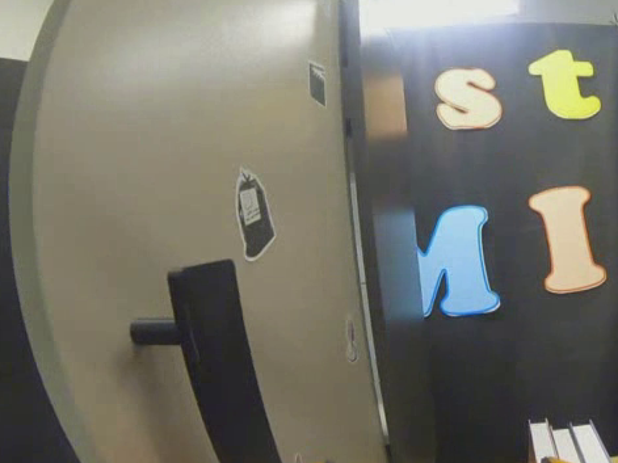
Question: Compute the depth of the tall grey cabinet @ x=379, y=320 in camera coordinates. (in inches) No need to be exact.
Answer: 17 inches

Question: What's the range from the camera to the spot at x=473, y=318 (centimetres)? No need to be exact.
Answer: 96 centimetres

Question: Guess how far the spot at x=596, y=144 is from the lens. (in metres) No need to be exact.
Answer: 0.90 metres

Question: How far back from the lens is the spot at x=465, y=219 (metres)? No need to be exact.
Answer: 1.00 metres

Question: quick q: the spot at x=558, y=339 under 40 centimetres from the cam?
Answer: Nope

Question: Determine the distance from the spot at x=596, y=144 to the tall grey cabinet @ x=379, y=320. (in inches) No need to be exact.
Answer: 35 inches

